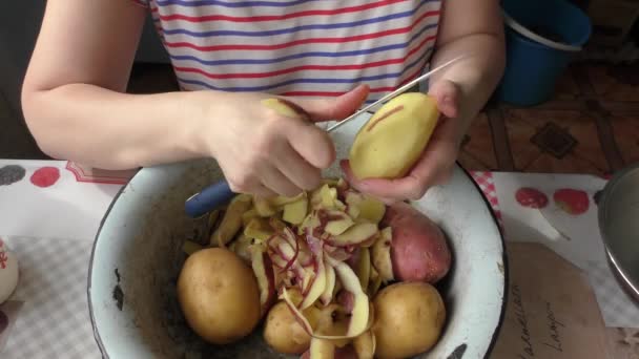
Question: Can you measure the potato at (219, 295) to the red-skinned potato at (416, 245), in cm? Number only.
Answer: 15.5

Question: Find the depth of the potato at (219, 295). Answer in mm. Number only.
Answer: 596

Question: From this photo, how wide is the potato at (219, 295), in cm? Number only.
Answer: 7.2

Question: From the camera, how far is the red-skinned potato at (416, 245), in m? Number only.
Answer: 0.621

